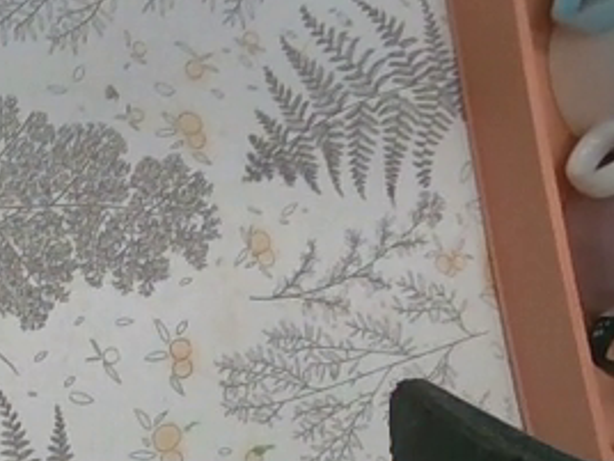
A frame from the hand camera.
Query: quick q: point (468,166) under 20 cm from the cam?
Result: No
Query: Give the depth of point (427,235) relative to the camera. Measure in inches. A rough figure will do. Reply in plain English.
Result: In this image, the depth of point (427,235) is roughly 18 in.
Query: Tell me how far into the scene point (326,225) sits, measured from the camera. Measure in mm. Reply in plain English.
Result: The estimated depth of point (326,225) from the camera is 421 mm.
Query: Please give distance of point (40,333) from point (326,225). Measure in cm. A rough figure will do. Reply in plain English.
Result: From point (40,333) to point (326,225) it is 15 cm.
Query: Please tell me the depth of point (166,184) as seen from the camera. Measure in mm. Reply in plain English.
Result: The distance from the camera to point (166,184) is 376 mm.
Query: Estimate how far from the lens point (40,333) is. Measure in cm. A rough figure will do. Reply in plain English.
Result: The camera sees point (40,333) at a depth of 34 cm.
